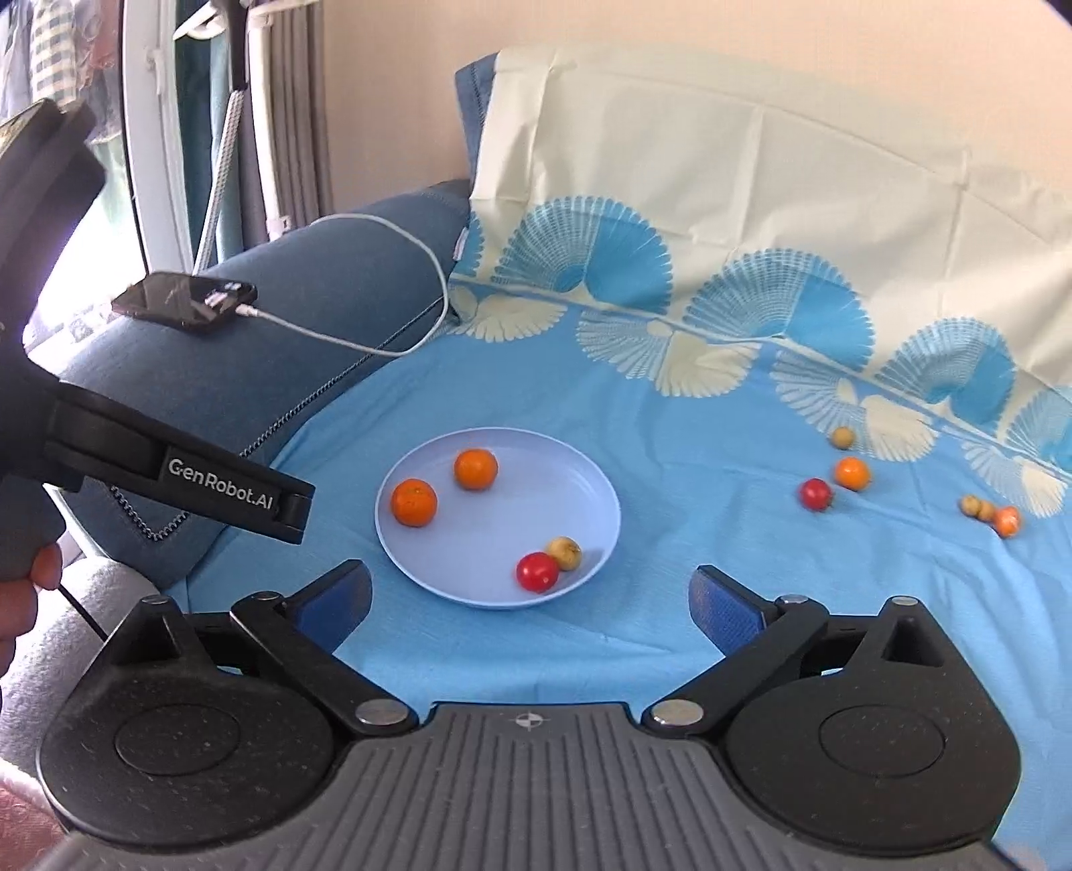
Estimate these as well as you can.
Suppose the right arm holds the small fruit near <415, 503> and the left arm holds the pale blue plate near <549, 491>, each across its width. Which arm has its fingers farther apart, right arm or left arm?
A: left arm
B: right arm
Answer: A
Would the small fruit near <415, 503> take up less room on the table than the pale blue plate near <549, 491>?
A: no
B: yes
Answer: B
